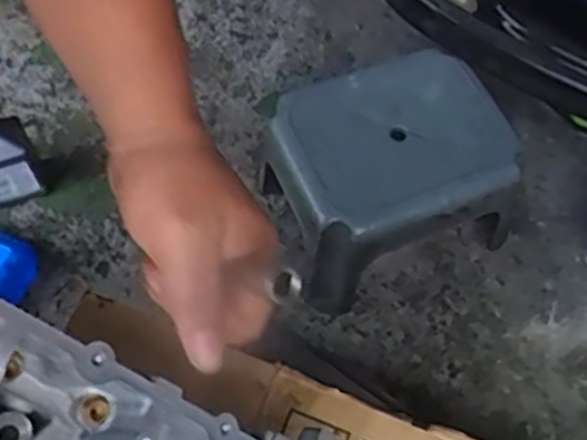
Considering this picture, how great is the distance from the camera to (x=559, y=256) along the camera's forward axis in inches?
46.21

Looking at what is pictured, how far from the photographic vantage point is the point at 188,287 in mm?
317

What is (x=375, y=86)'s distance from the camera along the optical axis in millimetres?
1087

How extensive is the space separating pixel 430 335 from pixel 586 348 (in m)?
0.249

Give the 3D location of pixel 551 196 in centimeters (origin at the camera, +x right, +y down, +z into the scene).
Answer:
(44.3, -4.0, 119.8)

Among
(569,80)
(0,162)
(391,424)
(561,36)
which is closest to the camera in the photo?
(391,424)

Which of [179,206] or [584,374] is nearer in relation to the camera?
[179,206]

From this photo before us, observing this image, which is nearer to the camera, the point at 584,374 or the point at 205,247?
the point at 205,247

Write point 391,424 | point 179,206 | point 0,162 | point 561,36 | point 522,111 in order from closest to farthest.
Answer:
1. point 179,206
2. point 391,424
3. point 561,36
4. point 0,162
5. point 522,111

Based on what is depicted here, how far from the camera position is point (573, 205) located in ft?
3.877

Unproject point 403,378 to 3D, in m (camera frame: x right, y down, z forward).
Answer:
(0.169, 0.243, 1.080)

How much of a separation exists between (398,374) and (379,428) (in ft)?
1.558

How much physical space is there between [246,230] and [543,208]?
0.973 meters

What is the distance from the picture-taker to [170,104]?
12.99 inches

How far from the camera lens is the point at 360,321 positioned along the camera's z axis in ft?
3.650

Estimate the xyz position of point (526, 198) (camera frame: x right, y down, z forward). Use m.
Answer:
(0.404, -0.037, 1.213)

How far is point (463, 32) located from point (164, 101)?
80.7cm

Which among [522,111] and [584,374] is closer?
[584,374]

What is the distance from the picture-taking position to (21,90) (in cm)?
128.5

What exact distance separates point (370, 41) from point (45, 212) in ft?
2.186

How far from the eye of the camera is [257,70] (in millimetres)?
1311

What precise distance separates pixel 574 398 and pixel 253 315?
34.56 inches

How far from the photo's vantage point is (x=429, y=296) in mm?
1126
